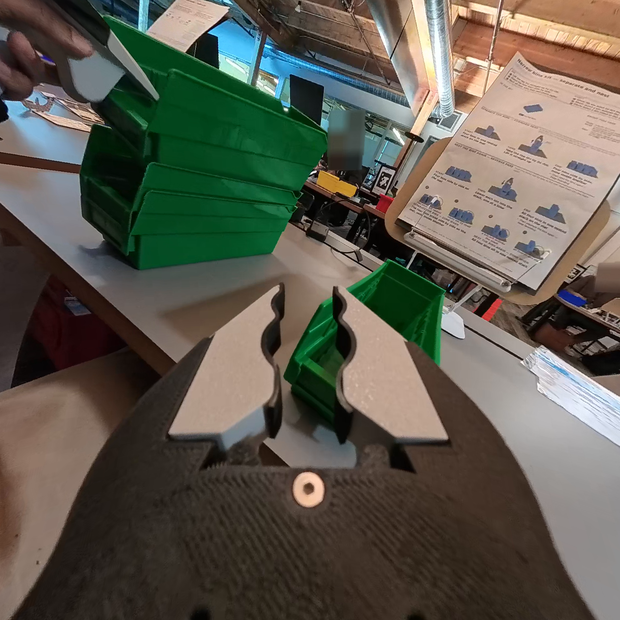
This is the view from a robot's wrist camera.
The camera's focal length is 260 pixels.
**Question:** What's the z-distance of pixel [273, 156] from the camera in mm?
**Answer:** About 349 mm

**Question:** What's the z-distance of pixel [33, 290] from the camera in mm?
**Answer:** About 601 mm

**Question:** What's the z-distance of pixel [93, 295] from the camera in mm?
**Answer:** About 267 mm

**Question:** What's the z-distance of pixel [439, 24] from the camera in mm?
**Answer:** About 3097 mm

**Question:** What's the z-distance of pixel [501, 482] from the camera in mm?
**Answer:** About 55 mm

